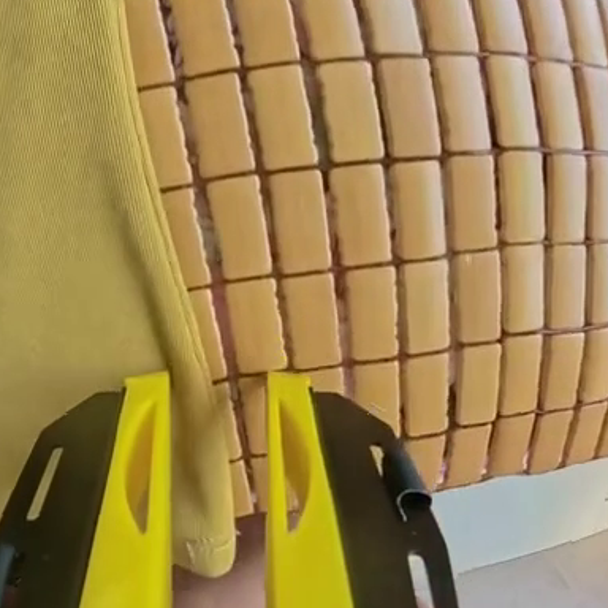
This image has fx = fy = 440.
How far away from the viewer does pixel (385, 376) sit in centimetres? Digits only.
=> 19.6
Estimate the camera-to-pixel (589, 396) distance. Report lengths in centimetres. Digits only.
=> 21.3
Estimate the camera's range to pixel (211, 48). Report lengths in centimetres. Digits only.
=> 15.6
